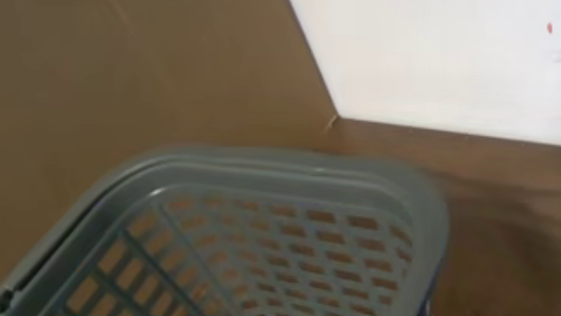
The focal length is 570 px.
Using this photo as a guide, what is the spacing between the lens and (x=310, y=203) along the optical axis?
409mm

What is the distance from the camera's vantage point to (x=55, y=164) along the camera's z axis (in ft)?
1.928

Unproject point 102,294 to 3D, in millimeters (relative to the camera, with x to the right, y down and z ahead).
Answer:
(-138, 108, 466)

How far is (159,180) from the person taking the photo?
1.576 ft

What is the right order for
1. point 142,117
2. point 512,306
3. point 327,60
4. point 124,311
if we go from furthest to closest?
point 327,60 > point 142,117 > point 512,306 > point 124,311

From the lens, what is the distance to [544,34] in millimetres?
593

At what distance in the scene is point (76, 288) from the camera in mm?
449

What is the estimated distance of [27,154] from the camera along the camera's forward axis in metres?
0.567

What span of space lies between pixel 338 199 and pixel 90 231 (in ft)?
0.656

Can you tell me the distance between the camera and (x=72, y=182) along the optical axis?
1.980 ft

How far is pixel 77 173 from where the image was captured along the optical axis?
605mm

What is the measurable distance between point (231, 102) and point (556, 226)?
0.424m

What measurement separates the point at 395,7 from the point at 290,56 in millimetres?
180

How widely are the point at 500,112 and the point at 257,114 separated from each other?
32.2cm

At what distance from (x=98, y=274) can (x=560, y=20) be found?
1.667ft

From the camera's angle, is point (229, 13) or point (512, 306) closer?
point (512, 306)

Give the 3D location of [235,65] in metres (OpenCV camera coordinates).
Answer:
(-0.054, -0.117, 0.743)

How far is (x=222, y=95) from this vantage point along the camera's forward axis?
73.5cm

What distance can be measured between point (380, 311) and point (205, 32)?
0.404m

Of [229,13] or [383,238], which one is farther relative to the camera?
[229,13]

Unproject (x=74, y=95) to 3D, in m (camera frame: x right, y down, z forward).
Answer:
(-0.199, -0.061, 0.593)

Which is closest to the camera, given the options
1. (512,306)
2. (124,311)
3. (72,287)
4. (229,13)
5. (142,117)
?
(72,287)

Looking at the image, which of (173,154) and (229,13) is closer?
(173,154)
